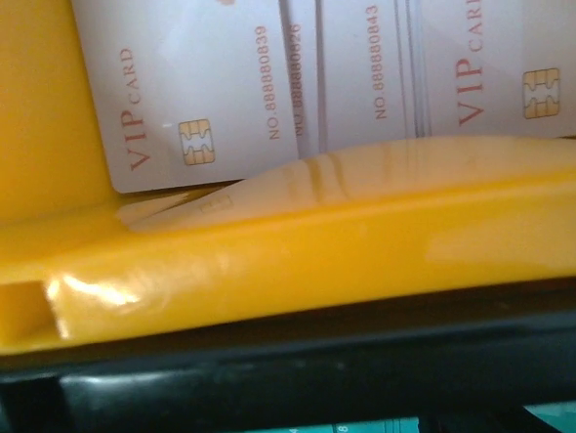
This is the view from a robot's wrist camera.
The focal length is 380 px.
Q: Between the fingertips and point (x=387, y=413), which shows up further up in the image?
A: the fingertips
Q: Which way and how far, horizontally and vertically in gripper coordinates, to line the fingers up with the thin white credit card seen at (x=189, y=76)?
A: 3.2 cm to the left, 6.5 cm up
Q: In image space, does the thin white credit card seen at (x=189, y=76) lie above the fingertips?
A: yes
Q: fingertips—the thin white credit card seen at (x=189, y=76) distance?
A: 8.0 cm
